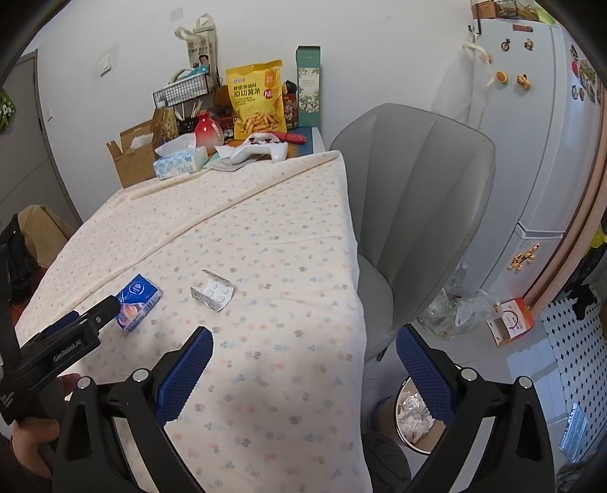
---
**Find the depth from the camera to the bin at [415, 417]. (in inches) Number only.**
22

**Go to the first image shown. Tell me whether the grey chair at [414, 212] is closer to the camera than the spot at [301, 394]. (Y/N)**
N.

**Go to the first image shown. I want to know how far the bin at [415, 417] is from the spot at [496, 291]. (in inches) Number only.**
28

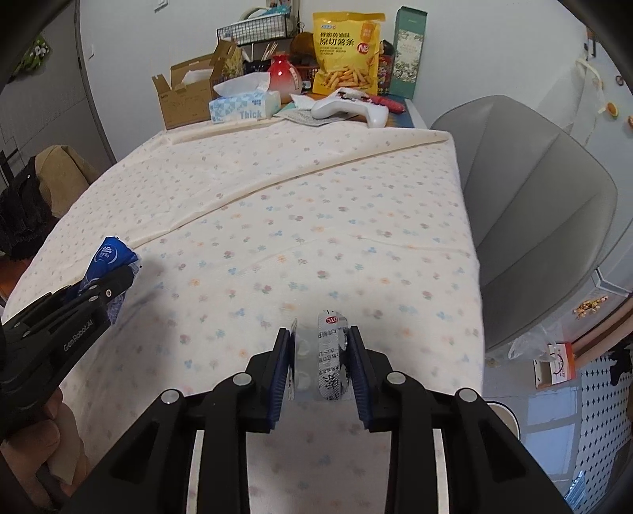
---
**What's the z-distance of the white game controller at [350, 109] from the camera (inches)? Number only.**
16

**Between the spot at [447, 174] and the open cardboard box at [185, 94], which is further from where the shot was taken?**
open cardboard box at [185, 94]

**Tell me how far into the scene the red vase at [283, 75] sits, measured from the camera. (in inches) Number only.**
18

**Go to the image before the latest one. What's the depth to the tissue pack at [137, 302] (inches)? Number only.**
9

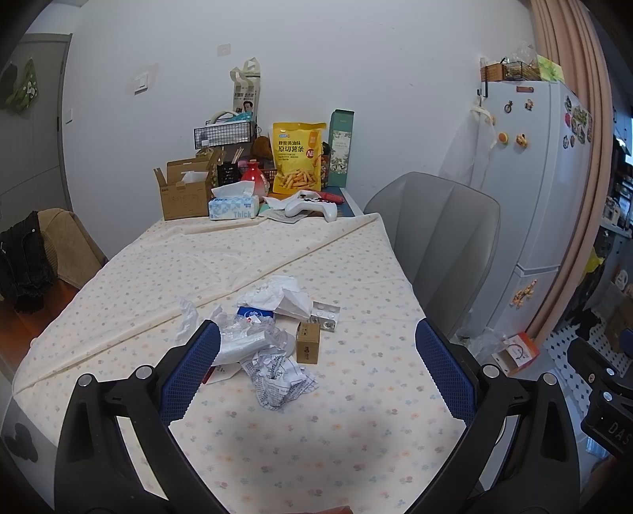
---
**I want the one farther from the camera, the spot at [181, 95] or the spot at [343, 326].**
spot at [181, 95]

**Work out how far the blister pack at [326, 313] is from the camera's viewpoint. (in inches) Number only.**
14

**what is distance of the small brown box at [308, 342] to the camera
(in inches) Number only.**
10

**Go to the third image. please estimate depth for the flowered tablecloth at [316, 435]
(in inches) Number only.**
8

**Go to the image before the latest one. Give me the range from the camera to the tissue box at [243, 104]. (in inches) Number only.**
15

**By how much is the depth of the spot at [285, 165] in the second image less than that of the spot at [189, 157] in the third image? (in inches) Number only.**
28

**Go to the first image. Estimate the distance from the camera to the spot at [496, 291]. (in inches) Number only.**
32

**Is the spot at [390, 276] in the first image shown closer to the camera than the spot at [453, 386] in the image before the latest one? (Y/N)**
N.

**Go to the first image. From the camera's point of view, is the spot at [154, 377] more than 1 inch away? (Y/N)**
Y.

